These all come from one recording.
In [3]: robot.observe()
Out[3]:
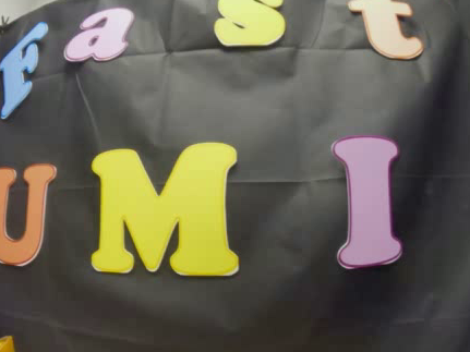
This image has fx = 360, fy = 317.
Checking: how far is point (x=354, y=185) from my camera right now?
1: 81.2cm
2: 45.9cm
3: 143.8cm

1

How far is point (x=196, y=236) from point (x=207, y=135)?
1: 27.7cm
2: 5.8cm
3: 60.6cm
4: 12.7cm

1

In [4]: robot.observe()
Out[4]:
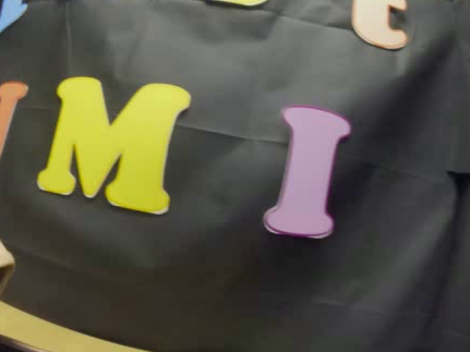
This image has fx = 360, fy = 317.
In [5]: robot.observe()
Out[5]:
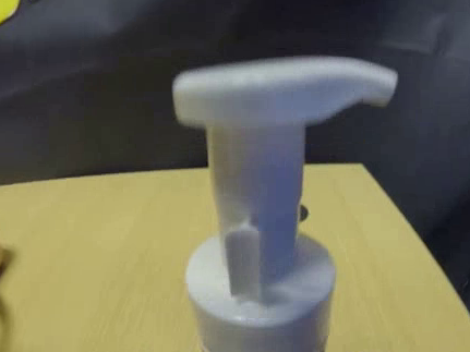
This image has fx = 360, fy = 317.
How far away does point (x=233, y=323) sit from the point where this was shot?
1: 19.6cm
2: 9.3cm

2

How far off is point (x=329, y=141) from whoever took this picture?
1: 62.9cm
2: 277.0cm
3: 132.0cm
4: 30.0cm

1

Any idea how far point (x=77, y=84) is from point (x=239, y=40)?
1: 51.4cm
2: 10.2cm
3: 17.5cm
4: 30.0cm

4

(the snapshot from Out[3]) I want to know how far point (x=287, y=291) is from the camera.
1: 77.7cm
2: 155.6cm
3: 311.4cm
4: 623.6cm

1

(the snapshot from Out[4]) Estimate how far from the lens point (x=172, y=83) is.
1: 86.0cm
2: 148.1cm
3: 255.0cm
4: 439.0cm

1

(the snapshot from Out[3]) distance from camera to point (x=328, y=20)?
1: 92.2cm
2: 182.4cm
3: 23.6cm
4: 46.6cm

1

